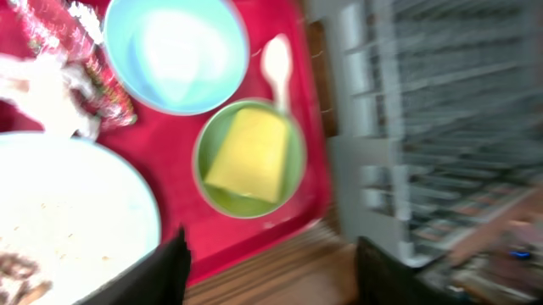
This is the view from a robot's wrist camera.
Keeping the plate at 80,211 where it is, which way must the pale blue bowl at 204,68 be moved to reach it, right or left?
Left.

In this photo, which way must the plate at 80,211 travel vertically to reach the pale blue bowl at 204,68: up or down?
Up.

